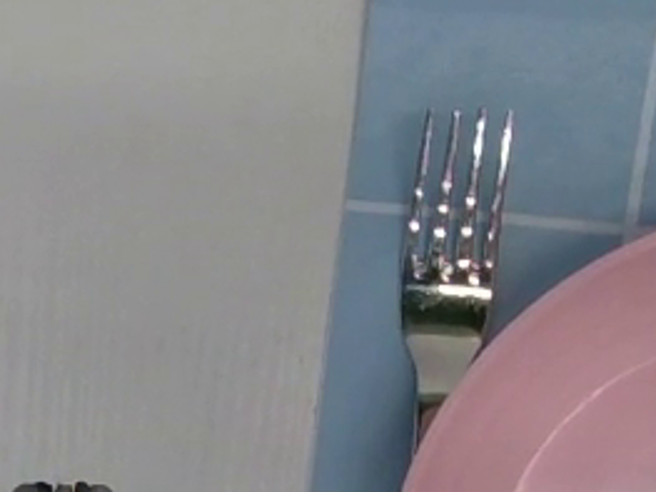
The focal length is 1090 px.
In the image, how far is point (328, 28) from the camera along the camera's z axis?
314 mm

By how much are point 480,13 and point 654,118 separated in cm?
5.2

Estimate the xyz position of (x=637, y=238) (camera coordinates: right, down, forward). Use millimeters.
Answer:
(72, -1, 283)

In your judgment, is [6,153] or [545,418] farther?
[6,153]

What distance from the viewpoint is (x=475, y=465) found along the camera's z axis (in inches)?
11.29

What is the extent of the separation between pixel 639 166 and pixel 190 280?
0.120 m

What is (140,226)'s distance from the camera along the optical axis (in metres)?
0.312

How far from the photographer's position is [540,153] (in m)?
0.305

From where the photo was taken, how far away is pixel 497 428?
0.287 m

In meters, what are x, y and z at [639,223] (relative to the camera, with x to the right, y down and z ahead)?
(0.077, -0.005, 0.303)

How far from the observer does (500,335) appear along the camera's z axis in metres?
0.283

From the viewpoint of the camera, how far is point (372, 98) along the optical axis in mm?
310

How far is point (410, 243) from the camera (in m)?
0.305

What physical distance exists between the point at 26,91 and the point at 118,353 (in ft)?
0.271

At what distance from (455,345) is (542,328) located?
24mm

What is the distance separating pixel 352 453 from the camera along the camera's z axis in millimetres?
302

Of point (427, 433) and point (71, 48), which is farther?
point (71, 48)

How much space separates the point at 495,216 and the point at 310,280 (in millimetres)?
51

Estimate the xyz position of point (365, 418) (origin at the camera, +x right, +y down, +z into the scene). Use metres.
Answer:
(0.010, 0.047, 0.303)

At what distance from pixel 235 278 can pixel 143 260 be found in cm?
2.7
